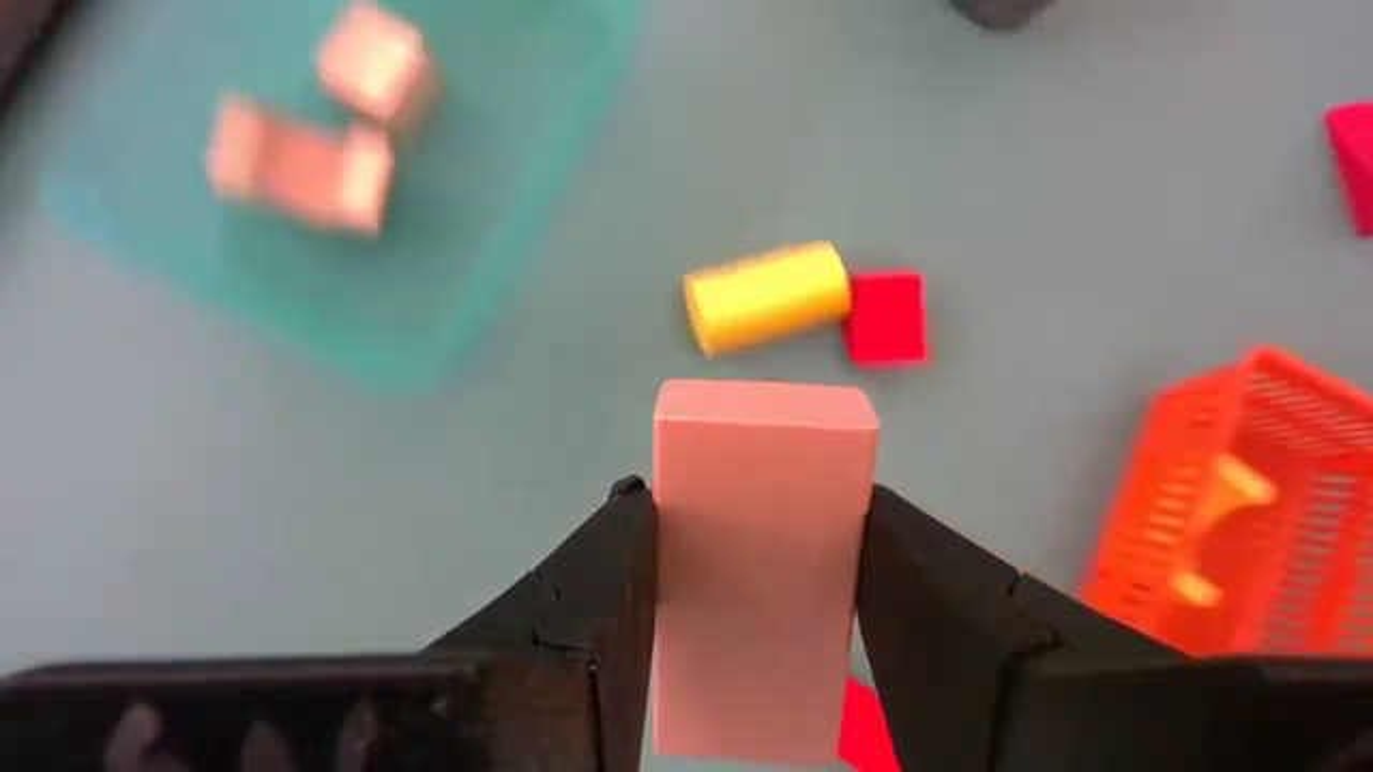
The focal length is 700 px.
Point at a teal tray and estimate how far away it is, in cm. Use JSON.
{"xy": [378, 303], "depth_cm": 27.8}
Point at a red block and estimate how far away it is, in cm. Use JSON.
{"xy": [884, 324], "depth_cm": 28.5}
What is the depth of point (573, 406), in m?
0.287
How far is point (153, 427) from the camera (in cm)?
26.6
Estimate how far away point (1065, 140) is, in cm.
31.8
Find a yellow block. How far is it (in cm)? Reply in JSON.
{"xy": [769, 297], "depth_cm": 27.1}
